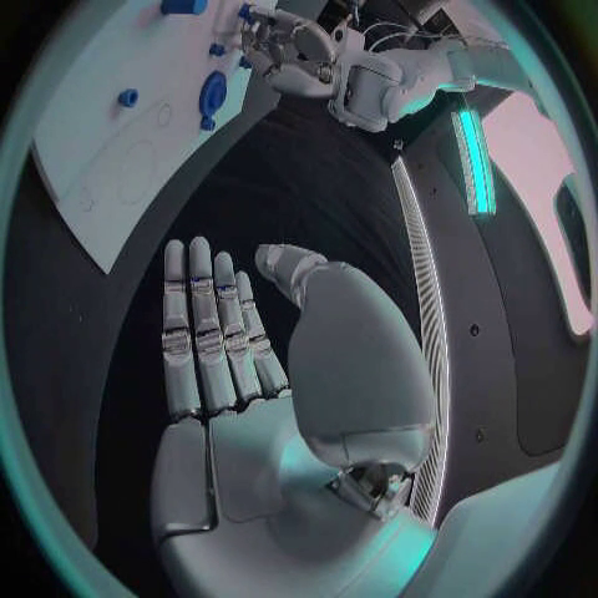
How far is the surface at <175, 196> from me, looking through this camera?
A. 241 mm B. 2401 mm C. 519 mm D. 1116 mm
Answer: A. 241 mm
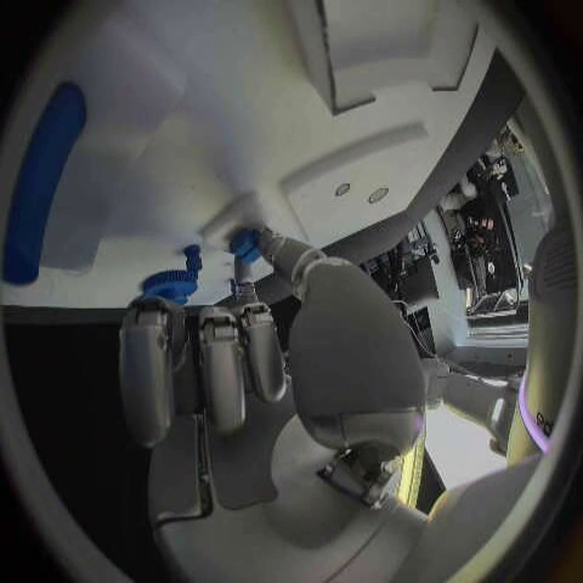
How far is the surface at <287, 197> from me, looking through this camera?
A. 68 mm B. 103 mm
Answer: B. 103 mm
